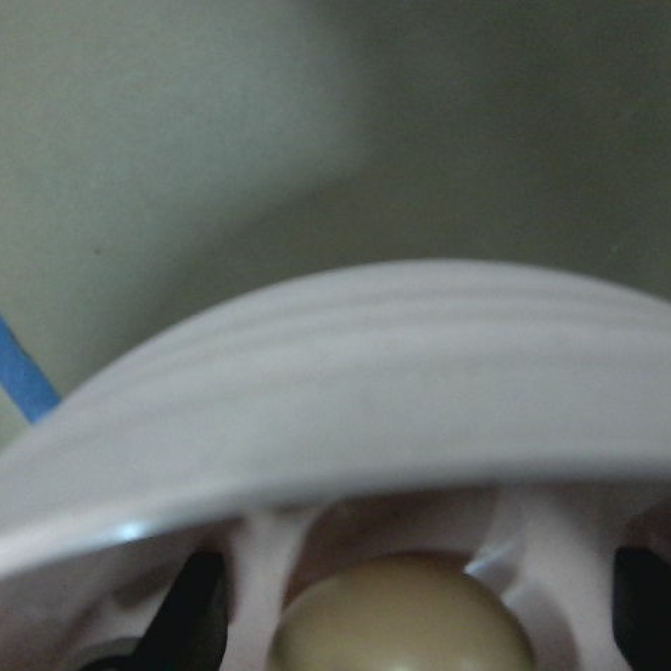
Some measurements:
The lateral offset of the brown egg at (394, 614) from the gripper fingertips is 6 millimeters to the left.
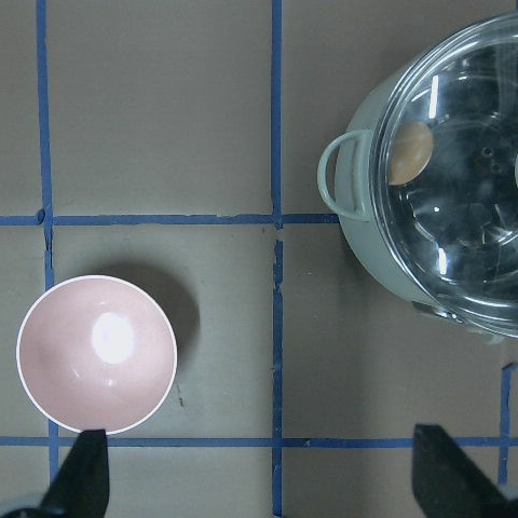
The lateral offset of the brown egg at (412, 148) from the gripper fingertips is 155 millimeters to the right.
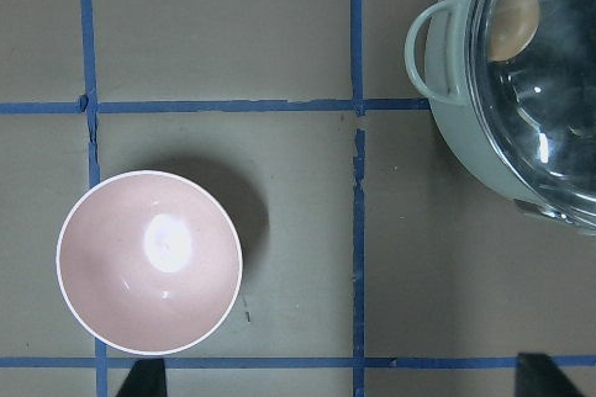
The lateral offset of the pink bowl at (147, 250) from the gripper fingertips is 146 millimeters to the left.
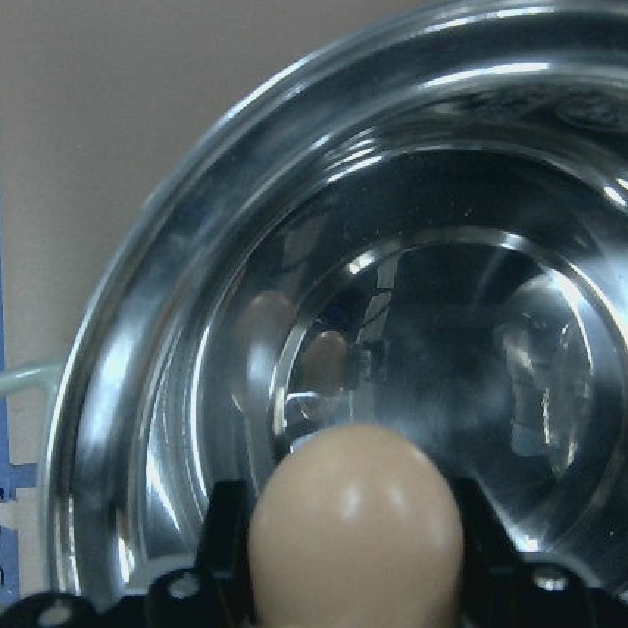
The lateral offset of the brown egg at (356, 536) from the gripper fingertips is 1 millimeter to the right.
